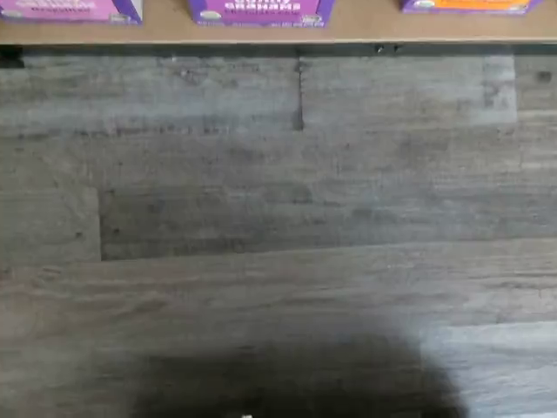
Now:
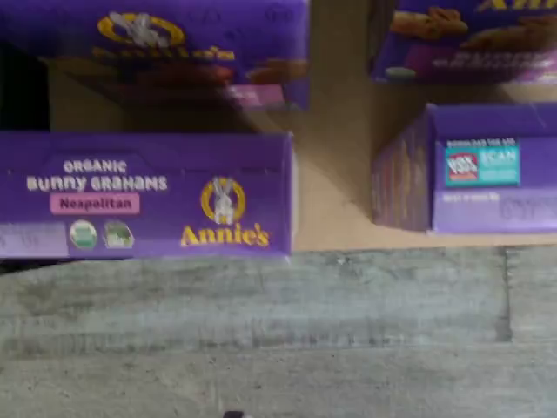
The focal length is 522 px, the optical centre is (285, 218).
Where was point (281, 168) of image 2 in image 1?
out of view
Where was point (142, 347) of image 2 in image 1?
[29, 135]
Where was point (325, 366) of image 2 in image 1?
[171, 149]
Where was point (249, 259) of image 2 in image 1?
[114, 71]
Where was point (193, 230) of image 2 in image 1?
out of view
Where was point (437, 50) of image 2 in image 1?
out of view
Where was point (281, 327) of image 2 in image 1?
[138, 121]
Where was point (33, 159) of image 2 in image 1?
out of view
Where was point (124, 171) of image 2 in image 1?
out of view
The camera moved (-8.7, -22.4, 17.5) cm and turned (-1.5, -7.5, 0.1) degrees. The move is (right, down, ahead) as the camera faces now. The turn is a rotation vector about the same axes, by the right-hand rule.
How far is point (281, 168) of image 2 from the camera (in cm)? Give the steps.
Same point in image 1: out of view, so can't triangulate
Depth ≈ 18.3 cm
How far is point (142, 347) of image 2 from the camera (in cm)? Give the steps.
Same point in image 1: (29, 135)
Lens distortion: small
With the camera's turn undone = (29, 135) rotated by (1.5, 7.5, -0.1) degrees = (108, 126)
Parallax in y = 126 - 347 = -221 px
Pixels from centre = 126 - 218 = -92 px
Depth = (focal length * move down - pixels from centre * move ahead) / parallax = (522 * (-22.4) - (-92) * 17.5) / (-221) = (-11692.8 - (-1610)) / (-221) = -10082.8 / (-221) = 45.6 cm
